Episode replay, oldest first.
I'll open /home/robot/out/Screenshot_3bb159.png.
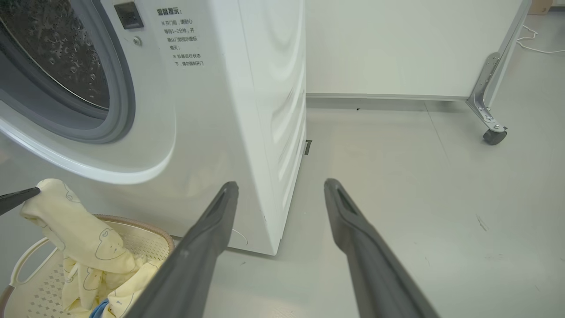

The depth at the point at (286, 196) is 494 mm.
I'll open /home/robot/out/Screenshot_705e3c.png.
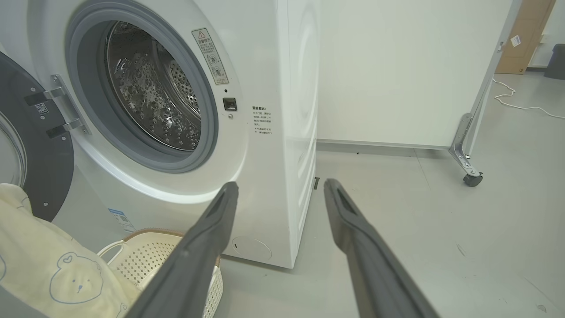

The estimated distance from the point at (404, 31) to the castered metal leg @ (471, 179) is 596 mm.
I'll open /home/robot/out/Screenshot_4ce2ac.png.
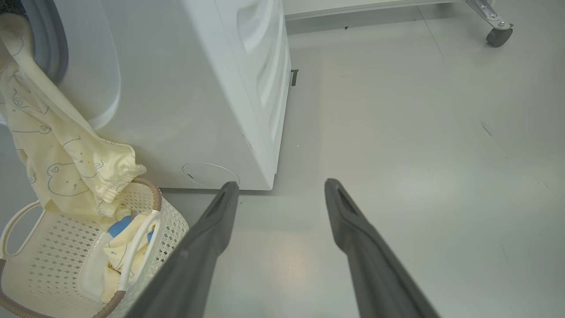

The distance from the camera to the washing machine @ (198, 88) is 230 mm.
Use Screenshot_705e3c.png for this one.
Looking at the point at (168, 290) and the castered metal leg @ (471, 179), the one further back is the castered metal leg @ (471, 179).
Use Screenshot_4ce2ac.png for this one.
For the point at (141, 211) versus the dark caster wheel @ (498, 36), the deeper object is the dark caster wheel @ (498, 36).
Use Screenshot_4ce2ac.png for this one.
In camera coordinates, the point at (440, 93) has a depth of 543 mm.
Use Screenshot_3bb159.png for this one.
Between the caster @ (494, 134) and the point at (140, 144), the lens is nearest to the point at (140, 144).
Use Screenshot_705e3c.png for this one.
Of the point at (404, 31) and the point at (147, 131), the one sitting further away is the point at (404, 31).
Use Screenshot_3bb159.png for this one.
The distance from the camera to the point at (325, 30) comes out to 714 mm.
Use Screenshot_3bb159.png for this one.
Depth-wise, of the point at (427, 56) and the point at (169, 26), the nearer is the point at (169, 26).
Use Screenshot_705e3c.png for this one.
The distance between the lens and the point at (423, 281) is 545 mm.
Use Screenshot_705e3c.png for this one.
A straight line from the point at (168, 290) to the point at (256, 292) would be 587 mm long.
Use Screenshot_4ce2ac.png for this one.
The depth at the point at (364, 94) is 586 mm.
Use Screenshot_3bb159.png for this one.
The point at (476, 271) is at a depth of 426 mm.
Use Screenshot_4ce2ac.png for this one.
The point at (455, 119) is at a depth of 494 mm.
